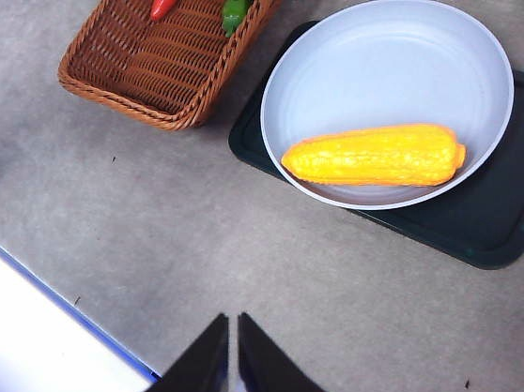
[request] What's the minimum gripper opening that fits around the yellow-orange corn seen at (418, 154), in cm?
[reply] It measures about 4.3 centimeters.
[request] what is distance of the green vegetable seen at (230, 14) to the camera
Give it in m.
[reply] 0.412 meters.
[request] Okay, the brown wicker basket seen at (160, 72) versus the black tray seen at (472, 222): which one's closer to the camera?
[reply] I'd say the black tray.
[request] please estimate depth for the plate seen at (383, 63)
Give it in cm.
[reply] I'd say 38.9 centimeters.
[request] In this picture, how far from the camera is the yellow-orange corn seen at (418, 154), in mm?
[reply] I'd estimate 308 millimeters.
